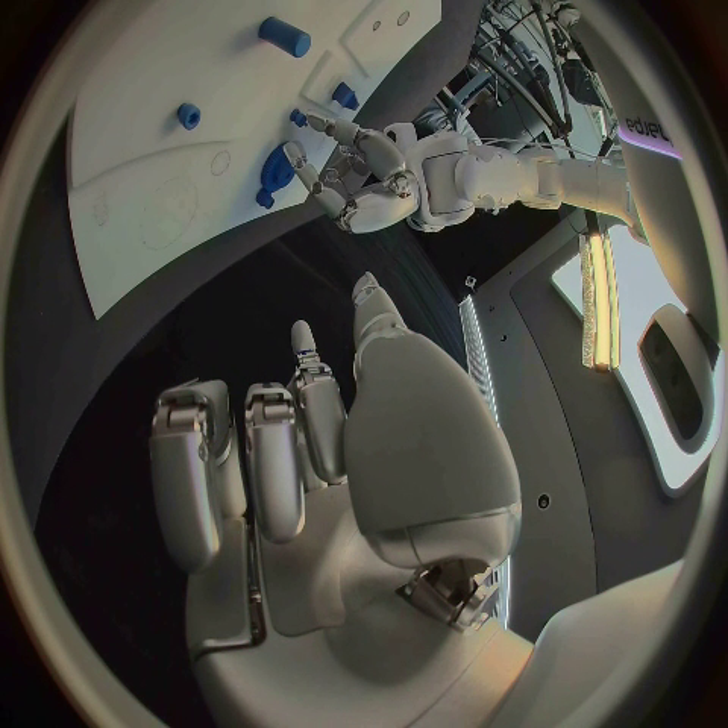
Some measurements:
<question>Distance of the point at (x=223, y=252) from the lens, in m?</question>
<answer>I'd estimate 0.263 m.</answer>
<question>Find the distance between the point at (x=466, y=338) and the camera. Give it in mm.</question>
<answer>Looks like 2709 mm.</answer>
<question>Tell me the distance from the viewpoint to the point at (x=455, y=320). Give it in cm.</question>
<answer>About 274.5 cm from the camera.</answer>
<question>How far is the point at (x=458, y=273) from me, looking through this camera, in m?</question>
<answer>The depth is 2.804 m.</answer>
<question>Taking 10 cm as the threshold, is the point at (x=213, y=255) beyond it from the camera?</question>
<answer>yes</answer>
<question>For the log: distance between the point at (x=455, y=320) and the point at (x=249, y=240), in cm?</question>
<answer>Straight line: 293.4 cm.</answer>
